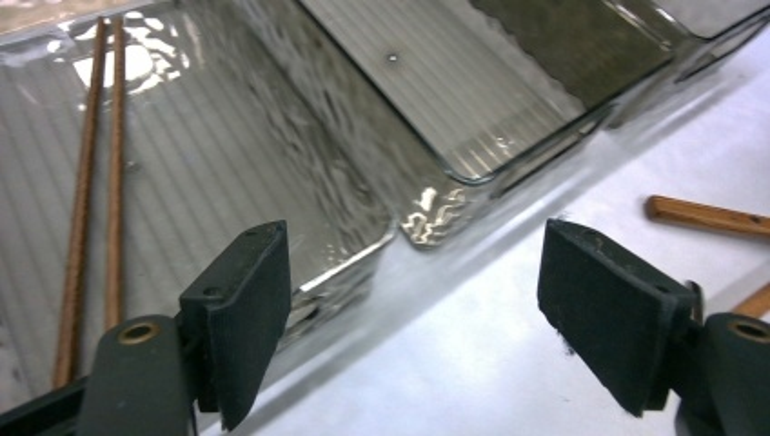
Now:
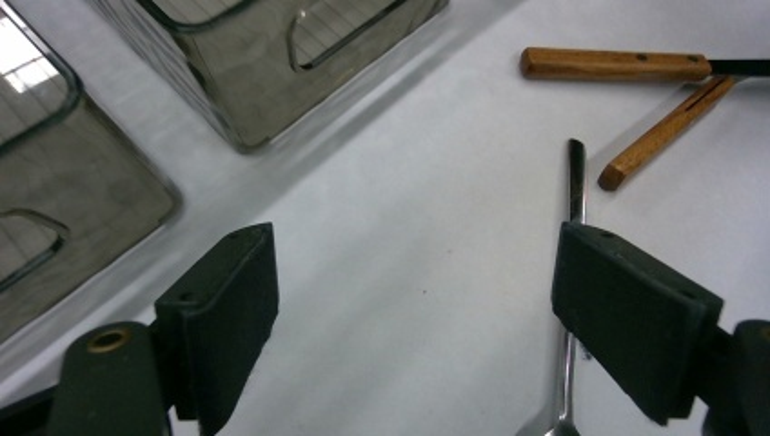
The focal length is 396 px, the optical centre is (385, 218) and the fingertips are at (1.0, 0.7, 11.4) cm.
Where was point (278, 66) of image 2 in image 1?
[484, 198]
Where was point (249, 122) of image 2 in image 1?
[438, 229]
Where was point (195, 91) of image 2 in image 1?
[411, 205]
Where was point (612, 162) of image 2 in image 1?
[733, 311]
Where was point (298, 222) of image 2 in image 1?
[461, 319]
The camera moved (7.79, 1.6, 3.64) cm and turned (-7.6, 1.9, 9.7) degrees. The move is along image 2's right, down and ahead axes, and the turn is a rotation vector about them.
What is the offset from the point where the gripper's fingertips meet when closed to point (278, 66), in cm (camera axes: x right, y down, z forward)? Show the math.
In image 1: (484, 198)
Lens distortion: small
Without the rotation = (484, 198) rotated by (7.6, -1.9, -9.7) degrees = (463, 130)
Shift in x = 463 - 278 = 185 px
Pixels from centre = 463 - 385 = 78 px
Depth = (focal length * move right - pixels from centre * move ahead) / shift = (396 * 7.79 - 78 * 3.64) / 185 = (3084.84 - 283.92) / 185 = 2800.92 / 185 = 15.1 cm
Right of the camera = (x - centre x) * depth / focal length = (278 - 385) * 15.1 / 396 = -4.1 cm
Down from the camera = (y - centre y) * depth / focal length = (66 - 218) * 15.1 / 396 = -5.8 cm
Offset = (right, down, depth) - fingertips = (-4.1, -5.8, 15.1) - (1.0, 0.7, 11.4) = (-5.1, -6.5, 3.7) cm
Is that point where the fingertips would close? no
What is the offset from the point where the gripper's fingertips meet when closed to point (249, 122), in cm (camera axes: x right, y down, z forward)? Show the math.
In image 1: (438, 229)
Lens distortion: small
Without the rotation = (438, 229) rotated by (7.6, -1.9, -9.7) degrees = (422, 169)
Shift in x = 422 - 249 = 173 px
Pixels from centre = 422 - 385 = 37 px
Depth = (focal length * move right - pixels from centre * move ahead) / shift = (396 * 7.79 - 37 * 3.64) / 173 = (3084.84 - 134.68) / 173 = 2950.16 / 173 = 17.1 cm
Right of the camera = (x - centre x) * depth / focal length = (249 - 385) * 17.1 / 396 = -5.9 cm
Down from the camera = (y - centre y) * depth / focal length = (122 - 218) * 17.1 / 396 = -4.1 cm
Offset = (right, down, depth) - fingertips = (-5.9, -4.1, 17.1) - (1.0, 0.7, 11.4) = (-6.9, -4.8, 5.7) cm
Is that point where the fingertips would close? no
